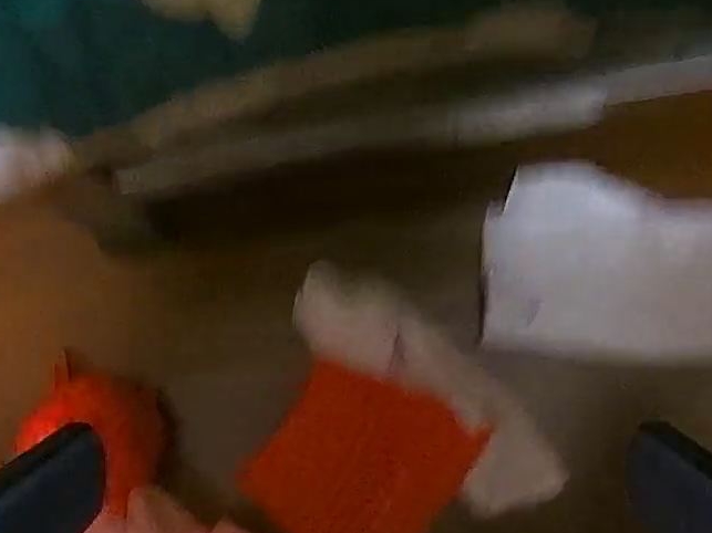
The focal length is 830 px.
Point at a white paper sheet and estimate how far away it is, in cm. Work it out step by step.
Position in the image: (605, 278)
Edges: (602, 363), (611, 176)
Size in the image = √((611 − 602)² + (363 − 176)²) = 187 px
Physical size ≈ 9.6 cm
Distance = focal length × physical size ÷ size in the image = 830 × 9.6 ÷ 187 = 42.6 cm
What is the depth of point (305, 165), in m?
0.414
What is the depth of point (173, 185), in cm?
32.8
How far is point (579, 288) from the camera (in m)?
0.407
